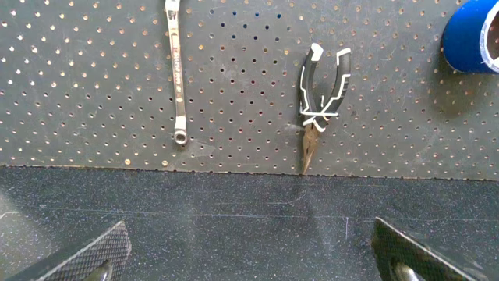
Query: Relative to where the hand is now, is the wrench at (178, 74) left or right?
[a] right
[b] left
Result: b
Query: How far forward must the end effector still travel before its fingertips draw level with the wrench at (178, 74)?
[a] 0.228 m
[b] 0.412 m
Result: a
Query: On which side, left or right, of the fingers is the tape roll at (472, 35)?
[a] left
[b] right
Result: b
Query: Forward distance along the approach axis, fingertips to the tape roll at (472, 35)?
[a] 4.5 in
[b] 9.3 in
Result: b
